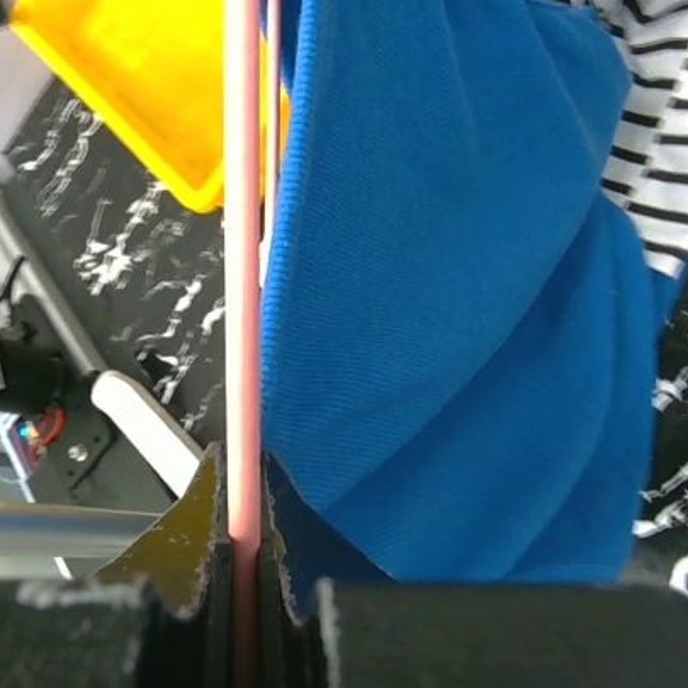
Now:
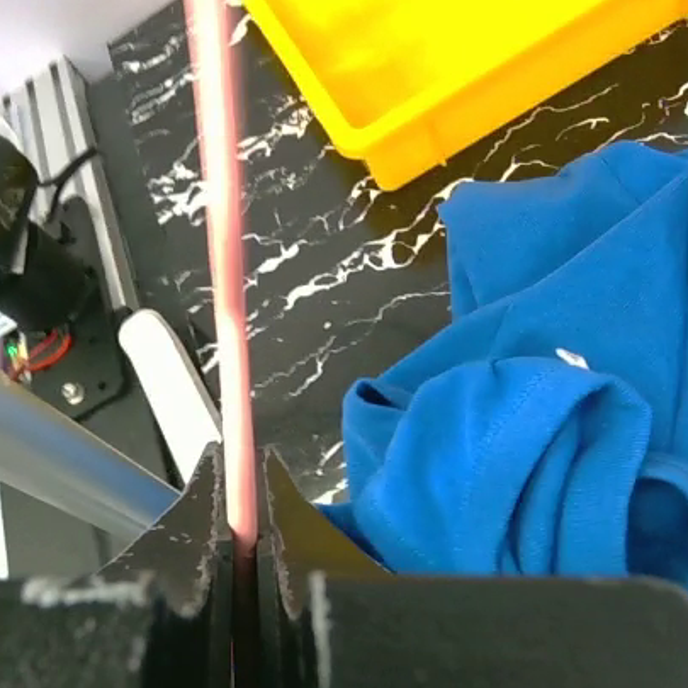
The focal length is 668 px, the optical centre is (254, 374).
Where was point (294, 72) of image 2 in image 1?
[140, 153]
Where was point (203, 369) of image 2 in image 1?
[163, 401]
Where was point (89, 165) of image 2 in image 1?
[25, 264]
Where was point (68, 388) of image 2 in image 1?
[74, 450]
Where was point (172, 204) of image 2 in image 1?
[97, 276]
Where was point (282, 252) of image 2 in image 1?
[188, 289]
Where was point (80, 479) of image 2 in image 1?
[71, 537]
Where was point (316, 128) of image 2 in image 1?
hidden
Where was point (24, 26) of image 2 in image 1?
out of view
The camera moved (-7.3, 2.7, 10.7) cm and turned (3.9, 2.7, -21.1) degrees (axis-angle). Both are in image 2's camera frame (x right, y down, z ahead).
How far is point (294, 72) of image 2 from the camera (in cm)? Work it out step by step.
In image 1: (140, 153)
Lens distortion: small
Without the rotation = (140, 153) rotated by (-3.9, -2.7, 21.1) degrees = (189, 169)
Shift in x = 189 − 294 = -105 px
Pixels from centre = 189 − 254 = -65 px
Depth = (focal length × move right − pixels from centre × move ahead) ÷ shift = (668 × (-7.3) − (-65) × 10.7) ÷ (-105) = (-4876.4 − (-695.5)) ÷ (-105) = -4180.9 ÷ (-105) = 39.8 cm
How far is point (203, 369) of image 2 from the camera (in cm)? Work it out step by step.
In image 1: (163, 401)
Lens distortion: small
Without the rotation = (163, 401) rotated by (-3.9, -2.7, 21.1) degrees = (119, 405)
Shift in x = 119 − 203 = -84 px
Pixels from centre = 119 − 254 = -135 px
Depth = (focal length × move right − pixels from centre × move ahead) ÷ shift = (668 × (-7.3) − (-135) × 10.7) ÷ (-84) = (-4876.4 − (-1444.5)) ÷ (-84) = -3431.9 ÷ (-84) = 40.9 cm
